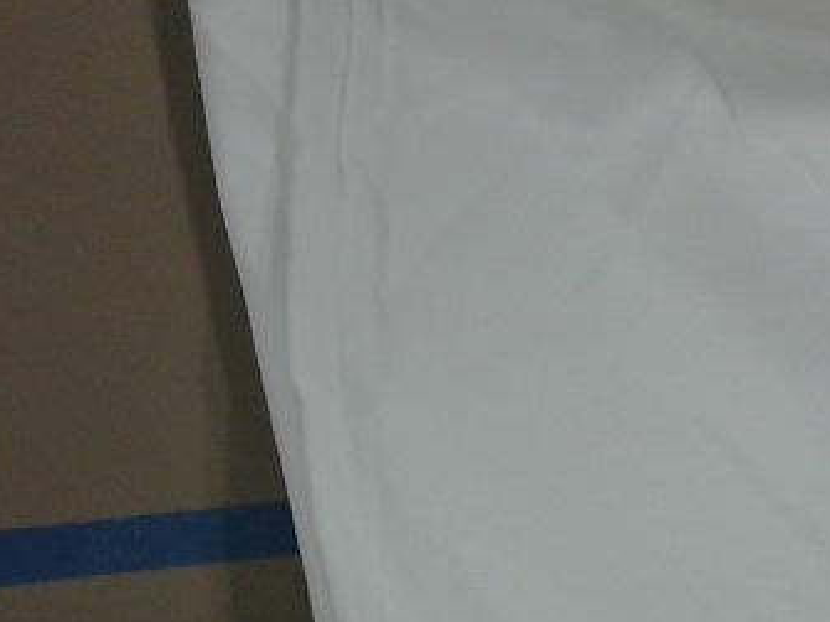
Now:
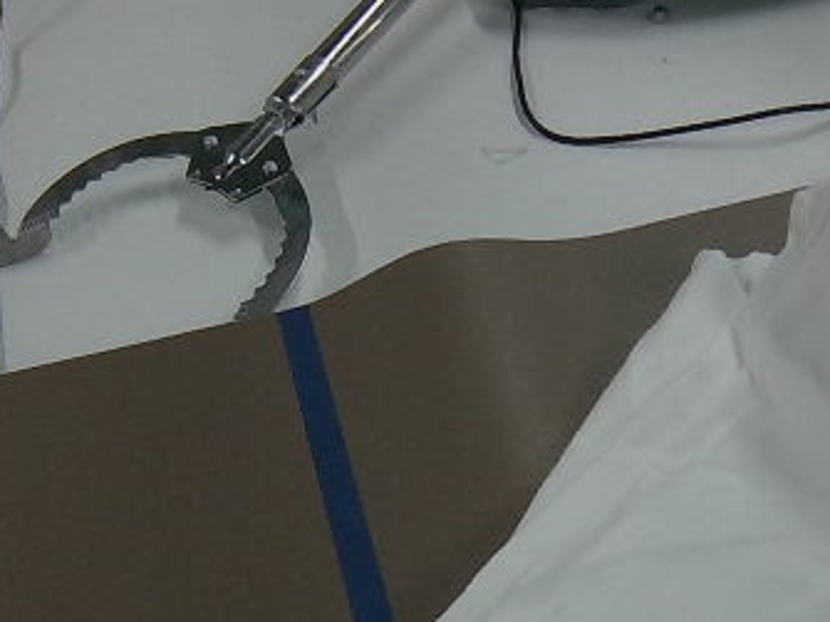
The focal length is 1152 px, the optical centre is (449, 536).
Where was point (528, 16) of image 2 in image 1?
out of view
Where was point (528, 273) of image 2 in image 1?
out of view
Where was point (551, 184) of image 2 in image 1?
out of view
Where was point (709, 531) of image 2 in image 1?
out of view
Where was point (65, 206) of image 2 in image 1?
out of view
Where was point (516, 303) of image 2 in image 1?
out of view
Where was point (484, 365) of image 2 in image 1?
out of view
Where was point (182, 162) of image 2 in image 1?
out of view
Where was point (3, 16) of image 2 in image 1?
out of view
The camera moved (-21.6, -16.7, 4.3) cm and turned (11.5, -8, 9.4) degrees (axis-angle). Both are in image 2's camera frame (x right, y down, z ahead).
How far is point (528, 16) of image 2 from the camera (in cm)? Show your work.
Same point in image 1: out of view, so can't triangulate
Depth by eye ~ 60.8 cm
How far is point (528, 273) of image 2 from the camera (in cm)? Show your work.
Same point in image 1: out of view, so can't triangulate
Depth by eye ~ 35.5 cm
